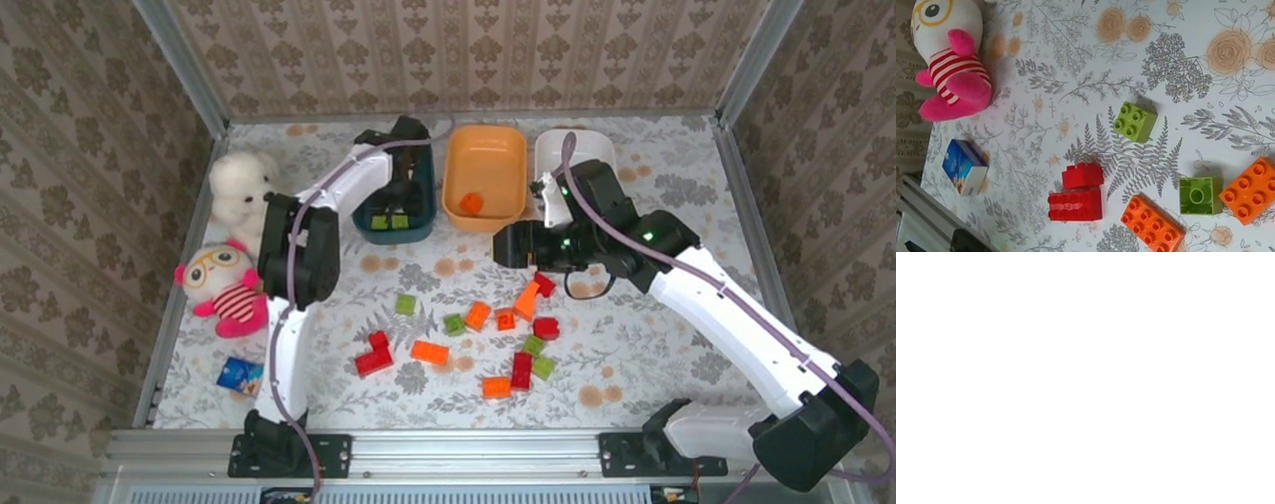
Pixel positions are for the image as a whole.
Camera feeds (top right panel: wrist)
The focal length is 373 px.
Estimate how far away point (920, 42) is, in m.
0.514
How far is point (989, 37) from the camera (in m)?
0.560
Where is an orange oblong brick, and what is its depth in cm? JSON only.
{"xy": [1152, 225], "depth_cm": 34.9}
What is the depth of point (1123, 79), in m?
0.400
